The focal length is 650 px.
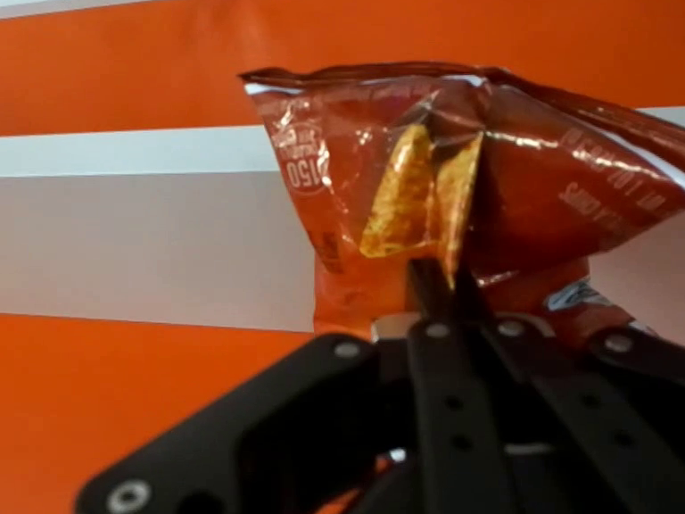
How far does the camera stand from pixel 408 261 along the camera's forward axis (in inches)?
6.27

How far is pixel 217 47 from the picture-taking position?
64.3cm

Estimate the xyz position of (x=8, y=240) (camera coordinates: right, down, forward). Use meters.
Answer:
(-0.200, -0.010, 0.383)

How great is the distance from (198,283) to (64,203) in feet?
0.311

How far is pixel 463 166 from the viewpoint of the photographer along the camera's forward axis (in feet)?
0.486

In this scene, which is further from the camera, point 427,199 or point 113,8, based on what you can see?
point 113,8

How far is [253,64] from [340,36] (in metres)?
0.088

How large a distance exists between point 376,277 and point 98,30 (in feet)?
2.152

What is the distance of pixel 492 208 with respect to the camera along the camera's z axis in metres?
0.152

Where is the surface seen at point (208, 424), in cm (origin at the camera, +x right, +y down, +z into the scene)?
(-2.1, 2.6, 10.0)

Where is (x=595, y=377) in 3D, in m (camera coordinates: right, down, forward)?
(0.040, 0.019, 0.104)

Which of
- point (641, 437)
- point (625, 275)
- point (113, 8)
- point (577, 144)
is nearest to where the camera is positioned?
point (641, 437)

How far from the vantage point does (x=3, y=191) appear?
1.084 feet

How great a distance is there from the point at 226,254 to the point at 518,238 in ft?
0.742

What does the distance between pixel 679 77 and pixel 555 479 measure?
0.510 meters

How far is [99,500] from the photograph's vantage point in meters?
0.085

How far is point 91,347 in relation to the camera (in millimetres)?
483

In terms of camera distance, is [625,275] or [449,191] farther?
[625,275]

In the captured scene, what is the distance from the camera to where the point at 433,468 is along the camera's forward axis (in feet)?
0.276

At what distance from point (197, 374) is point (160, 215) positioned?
16.3 centimetres

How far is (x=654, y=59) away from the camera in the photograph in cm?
52.2

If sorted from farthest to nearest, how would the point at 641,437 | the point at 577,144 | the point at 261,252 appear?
the point at 261,252, the point at 577,144, the point at 641,437

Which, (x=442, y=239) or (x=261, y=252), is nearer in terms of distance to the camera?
(x=442, y=239)
